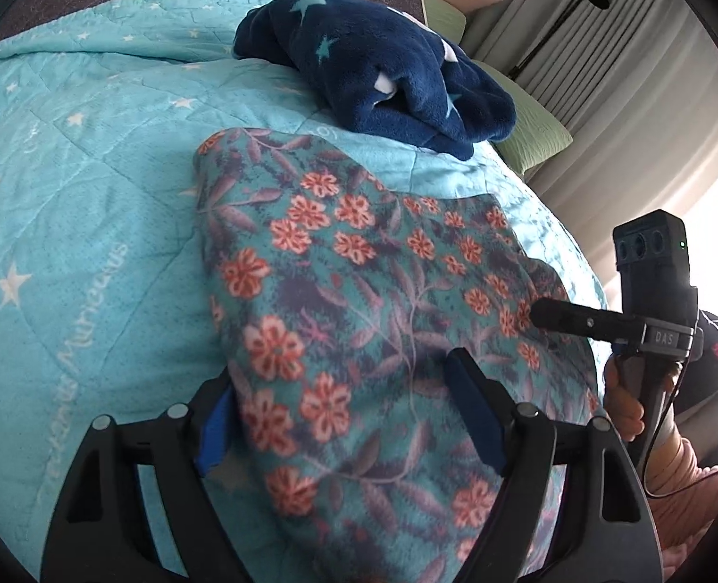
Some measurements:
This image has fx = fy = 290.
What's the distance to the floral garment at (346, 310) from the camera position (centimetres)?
10.9 cm.

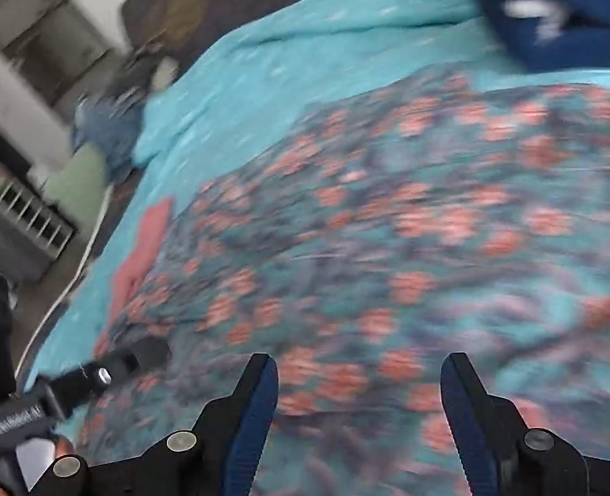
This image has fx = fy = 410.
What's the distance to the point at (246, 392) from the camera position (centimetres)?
9.5 cm.

